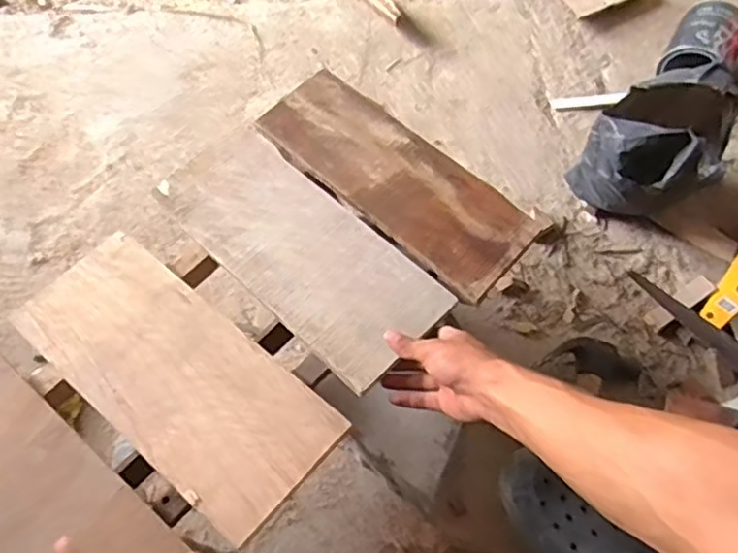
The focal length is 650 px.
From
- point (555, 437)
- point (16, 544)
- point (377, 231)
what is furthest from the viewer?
point (377, 231)

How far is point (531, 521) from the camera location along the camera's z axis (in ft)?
2.251

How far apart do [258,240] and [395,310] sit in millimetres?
172

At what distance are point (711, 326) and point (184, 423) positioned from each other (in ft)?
2.215

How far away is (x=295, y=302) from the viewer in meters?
0.679

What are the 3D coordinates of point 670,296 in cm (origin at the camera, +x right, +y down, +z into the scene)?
(41.1, 2.8, 87.3)

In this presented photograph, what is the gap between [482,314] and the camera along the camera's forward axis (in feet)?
2.945

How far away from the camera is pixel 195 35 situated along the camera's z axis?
3.853 feet

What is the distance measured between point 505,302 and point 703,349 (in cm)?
26.5

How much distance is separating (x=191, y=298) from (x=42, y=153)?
1.778 ft

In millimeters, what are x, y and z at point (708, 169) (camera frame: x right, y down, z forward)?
(482, -151, 916)

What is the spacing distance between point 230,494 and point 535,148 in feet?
2.373

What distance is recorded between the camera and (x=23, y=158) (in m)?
1.049

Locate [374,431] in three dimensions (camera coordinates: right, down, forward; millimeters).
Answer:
(7, 181, 746)

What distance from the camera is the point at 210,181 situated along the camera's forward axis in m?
0.766

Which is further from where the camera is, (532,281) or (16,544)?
(532,281)

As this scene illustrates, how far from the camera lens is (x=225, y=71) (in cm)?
113.3

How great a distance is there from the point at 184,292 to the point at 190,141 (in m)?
0.443

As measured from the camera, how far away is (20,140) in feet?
3.507

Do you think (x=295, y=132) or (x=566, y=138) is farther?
(x=566, y=138)

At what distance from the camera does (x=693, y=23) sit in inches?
41.36

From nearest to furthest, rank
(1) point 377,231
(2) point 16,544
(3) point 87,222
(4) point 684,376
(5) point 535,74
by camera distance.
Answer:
(2) point 16,544, (1) point 377,231, (4) point 684,376, (3) point 87,222, (5) point 535,74
